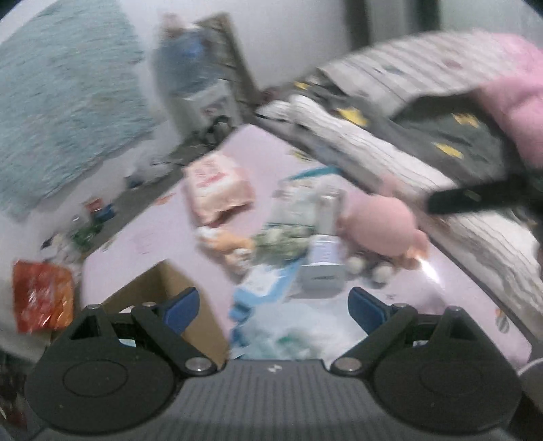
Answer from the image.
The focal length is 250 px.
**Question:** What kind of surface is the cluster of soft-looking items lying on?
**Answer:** They are lying on a pale, pinkish-white flat surface, like a tabletop.

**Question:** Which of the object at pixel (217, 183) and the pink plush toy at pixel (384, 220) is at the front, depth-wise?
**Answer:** the pink plush toy

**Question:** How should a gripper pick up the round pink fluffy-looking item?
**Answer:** Close the jaws gently around its body and lift slowly, so that it isn't squashed or dropped.

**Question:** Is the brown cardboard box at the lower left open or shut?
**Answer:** Open

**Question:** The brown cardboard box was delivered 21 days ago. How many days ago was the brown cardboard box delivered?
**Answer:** 21 days ago

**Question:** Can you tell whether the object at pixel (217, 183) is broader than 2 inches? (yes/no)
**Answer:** yes

